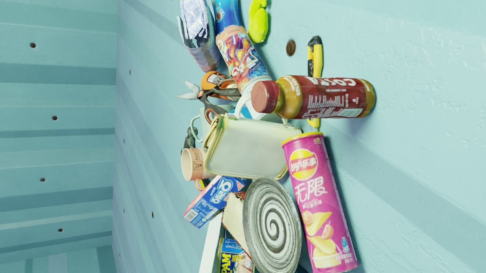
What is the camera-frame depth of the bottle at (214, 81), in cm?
84.8
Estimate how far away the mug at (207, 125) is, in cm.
85.5
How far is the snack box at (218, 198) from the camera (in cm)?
83.6
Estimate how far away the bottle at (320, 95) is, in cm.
46.5
